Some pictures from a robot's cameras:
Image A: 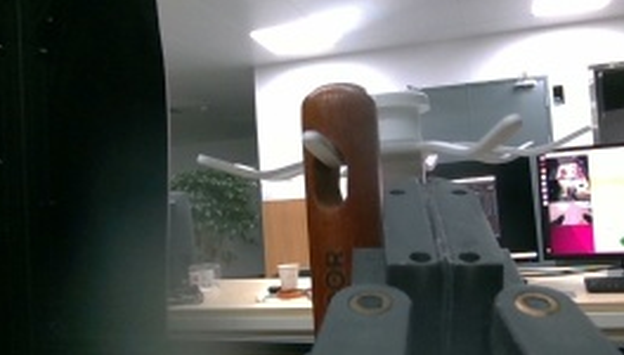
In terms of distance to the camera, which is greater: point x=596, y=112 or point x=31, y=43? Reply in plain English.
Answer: Point x=596, y=112 is further away.
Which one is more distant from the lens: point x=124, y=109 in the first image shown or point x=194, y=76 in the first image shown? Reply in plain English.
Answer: Point x=194, y=76 in the first image shown is the farther one.
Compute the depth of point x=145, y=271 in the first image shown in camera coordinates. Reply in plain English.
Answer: I'd estimate 1.32m.
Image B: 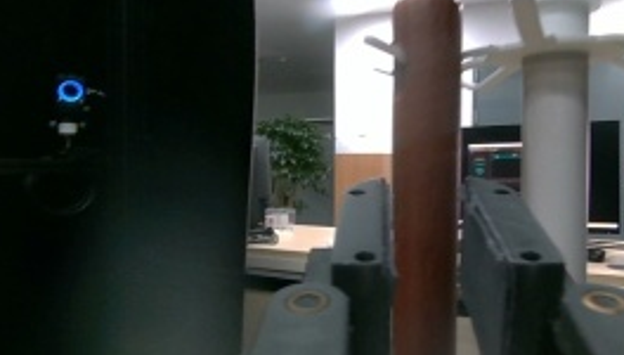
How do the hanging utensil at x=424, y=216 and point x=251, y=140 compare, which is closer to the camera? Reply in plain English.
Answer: The hanging utensil at x=424, y=216 is closest.
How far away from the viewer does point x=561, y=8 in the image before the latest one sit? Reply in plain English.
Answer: It's 3.69m away.
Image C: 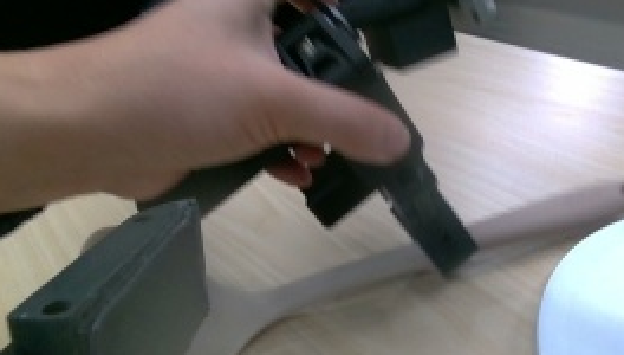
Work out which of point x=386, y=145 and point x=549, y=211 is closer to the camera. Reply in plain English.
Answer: The nearer one is point x=386, y=145.
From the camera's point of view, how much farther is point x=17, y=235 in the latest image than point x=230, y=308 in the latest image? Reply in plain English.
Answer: Estimated 0.08m.
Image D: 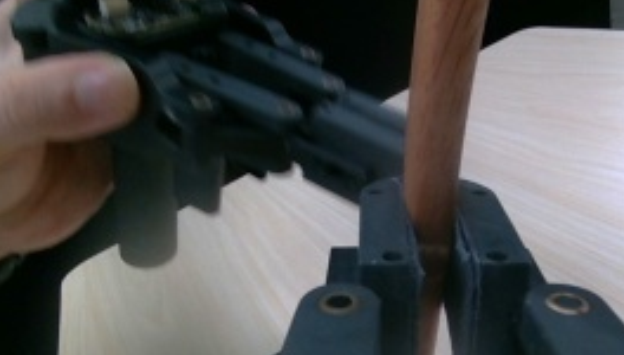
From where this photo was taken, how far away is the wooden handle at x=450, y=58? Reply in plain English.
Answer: Maybe 0.07m.
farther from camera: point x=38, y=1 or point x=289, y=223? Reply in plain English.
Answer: Point x=289, y=223 is further.
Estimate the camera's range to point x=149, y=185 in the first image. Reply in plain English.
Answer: It's about 1.33m away.
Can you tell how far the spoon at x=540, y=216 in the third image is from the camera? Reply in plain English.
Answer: 0.27m, roughly.
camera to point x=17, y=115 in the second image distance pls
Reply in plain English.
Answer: Depth: 1.34m.
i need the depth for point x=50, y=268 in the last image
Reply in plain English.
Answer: Around 1.34m.
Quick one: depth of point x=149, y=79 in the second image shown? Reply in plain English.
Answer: 1.46m or so.
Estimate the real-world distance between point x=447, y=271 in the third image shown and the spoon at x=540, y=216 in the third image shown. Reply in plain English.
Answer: Looks like 0.07m.
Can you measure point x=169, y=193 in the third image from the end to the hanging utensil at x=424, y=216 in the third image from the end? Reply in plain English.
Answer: Straight line: 1.40m.
